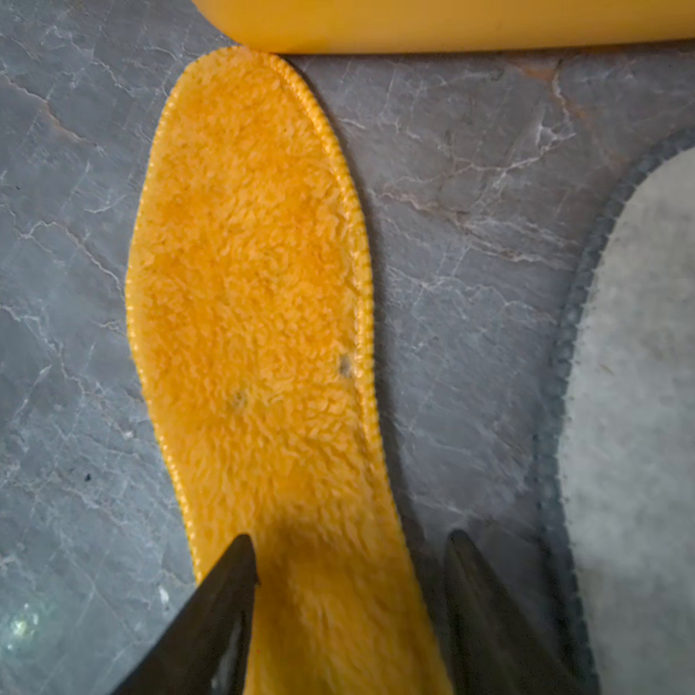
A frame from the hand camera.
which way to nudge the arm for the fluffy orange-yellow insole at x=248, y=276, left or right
Left.
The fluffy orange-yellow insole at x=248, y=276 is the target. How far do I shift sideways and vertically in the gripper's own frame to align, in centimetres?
You'd move 2.9 cm to the left and 5.1 cm up.
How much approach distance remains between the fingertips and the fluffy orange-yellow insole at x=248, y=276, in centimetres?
Estimated 5.0 cm.
